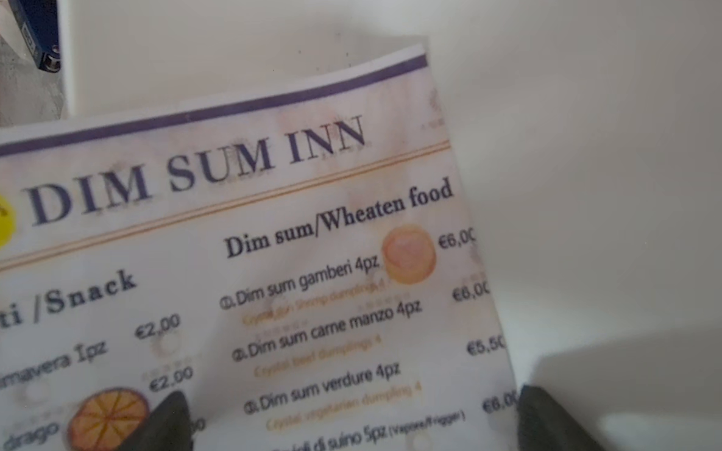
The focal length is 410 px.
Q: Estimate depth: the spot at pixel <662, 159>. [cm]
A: 7.3 cm
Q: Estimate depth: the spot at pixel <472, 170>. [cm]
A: 9.9 cm
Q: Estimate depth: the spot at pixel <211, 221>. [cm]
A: 10.0 cm
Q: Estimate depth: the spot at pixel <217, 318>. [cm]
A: 10.0 cm
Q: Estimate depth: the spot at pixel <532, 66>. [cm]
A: 8.5 cm
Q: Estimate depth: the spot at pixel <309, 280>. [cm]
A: 10.2 cm
